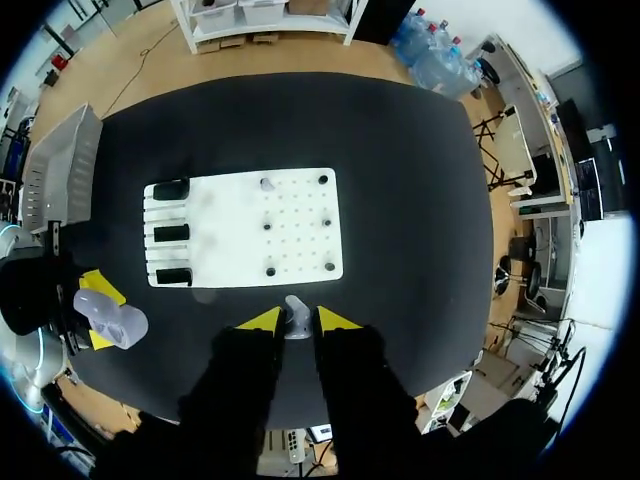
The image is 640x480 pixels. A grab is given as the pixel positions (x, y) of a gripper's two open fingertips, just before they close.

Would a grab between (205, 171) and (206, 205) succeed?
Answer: No

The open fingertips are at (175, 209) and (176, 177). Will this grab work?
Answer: Yes

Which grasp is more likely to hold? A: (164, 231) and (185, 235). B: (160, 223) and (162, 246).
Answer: B

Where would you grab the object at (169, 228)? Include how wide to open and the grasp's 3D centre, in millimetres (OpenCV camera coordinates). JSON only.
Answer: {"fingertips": [[176, 218], [178, 248]], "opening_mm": 42, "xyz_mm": [-182, 1, 257]}

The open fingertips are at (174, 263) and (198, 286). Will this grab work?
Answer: No

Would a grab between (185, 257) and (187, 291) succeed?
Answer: Yes

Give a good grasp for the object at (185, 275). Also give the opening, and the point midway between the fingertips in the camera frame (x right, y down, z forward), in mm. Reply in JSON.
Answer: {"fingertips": [[177, 260], [181, 289]], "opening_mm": 41, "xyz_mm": [-179, 59, 256]}

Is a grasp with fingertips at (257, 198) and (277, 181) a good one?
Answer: Yes

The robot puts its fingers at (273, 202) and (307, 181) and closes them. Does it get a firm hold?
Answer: No

